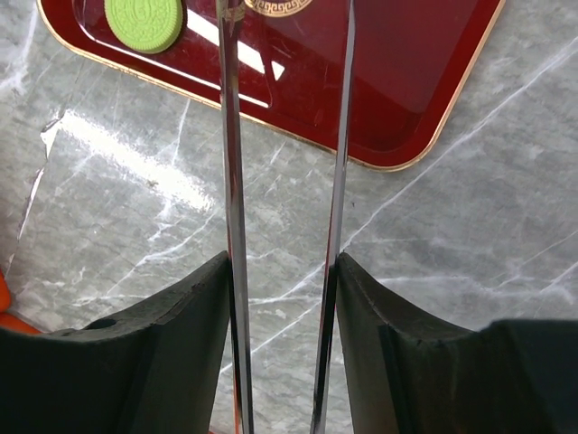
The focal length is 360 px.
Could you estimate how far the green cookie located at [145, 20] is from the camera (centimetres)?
20.3 cm
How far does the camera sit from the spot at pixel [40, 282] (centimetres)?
27.5 cm
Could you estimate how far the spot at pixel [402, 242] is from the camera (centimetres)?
23.8 cm
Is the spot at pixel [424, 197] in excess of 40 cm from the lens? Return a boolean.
false
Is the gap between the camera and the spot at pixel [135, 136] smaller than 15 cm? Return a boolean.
false
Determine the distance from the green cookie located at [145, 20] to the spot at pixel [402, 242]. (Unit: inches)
8.2 in
